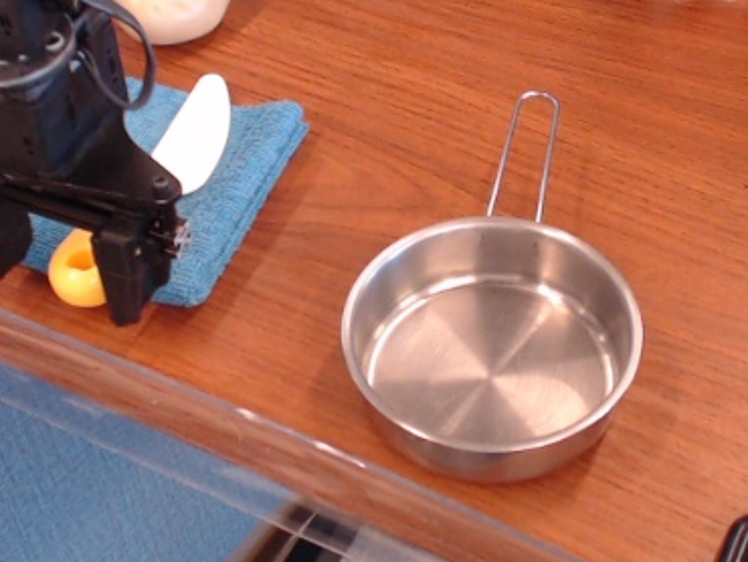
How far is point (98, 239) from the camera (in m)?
0.395
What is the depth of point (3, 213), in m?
0.437
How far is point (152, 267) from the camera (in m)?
0.433
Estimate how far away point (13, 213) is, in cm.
44.3
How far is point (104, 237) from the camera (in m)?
0.394
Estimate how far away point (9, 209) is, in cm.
44.0
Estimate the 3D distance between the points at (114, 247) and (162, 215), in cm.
1.9
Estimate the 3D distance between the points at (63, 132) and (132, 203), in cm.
3.1
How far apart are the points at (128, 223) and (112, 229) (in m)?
0.005
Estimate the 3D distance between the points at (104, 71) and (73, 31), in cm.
2.5
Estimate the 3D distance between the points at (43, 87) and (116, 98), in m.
0.043
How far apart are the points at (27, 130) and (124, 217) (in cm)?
4.2
